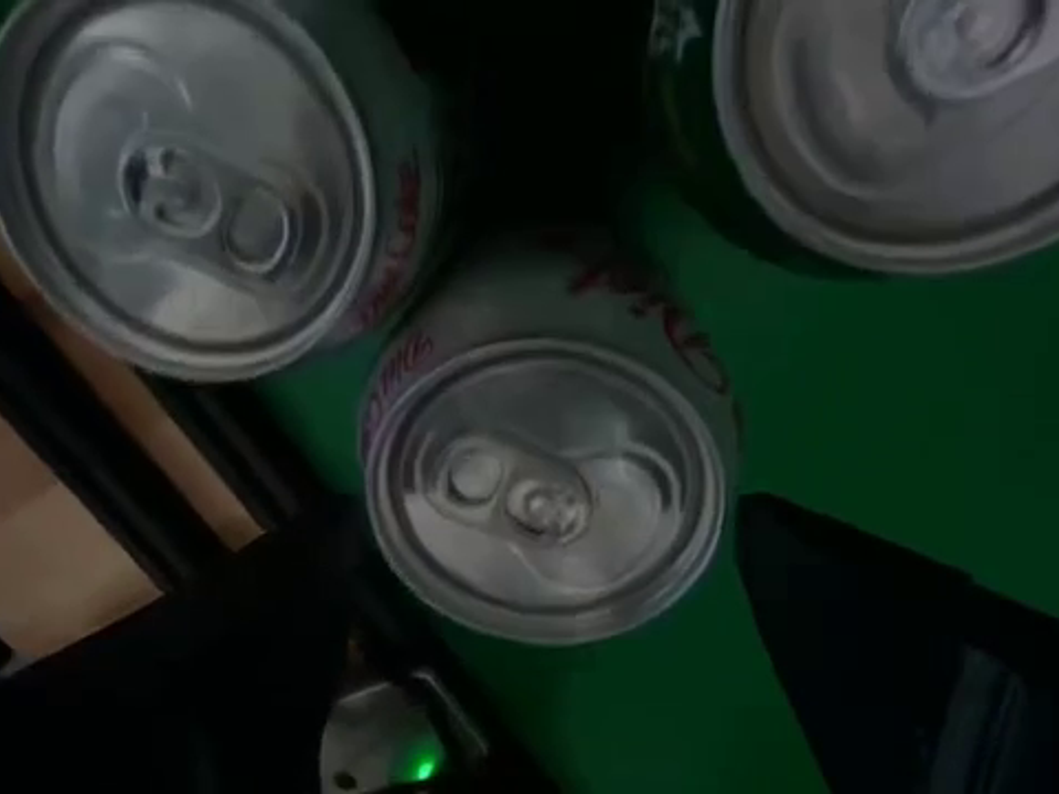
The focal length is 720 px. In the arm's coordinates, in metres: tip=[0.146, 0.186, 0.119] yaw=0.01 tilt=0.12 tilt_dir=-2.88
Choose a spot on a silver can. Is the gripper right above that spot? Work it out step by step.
Silver can: at (947, 124)
Spot straight below the gripper: (541, 521)
Gap right in the picture ≈ 0.047 m
Gap up in the picture ≈ 0.058 m
Picture right, in the arm's axes = (cos(yaw), sin(yaw)) = (cos(0.01), sin(0.01)) = (1.000, 0.010)
Picture up, in the arm's axes = (-sin(yaw), cos(yaw)) = (-0.010, 1.000)
Move = gap right · picture right + gap up · picture up = 0.047 · (1.000, 0.010) + 0.058 · (-0.010, 1.000) = (0.046, 0.058) m
New position = tip + move = (0.146, 0.186) + (0.046, 0.058) = (0.192, 0.244) m
Length of the move = √(0.046² + 0.058²) = 0.074 m
Lined up (within 0.02 m)? 0.074 ≥ 0.02, so no
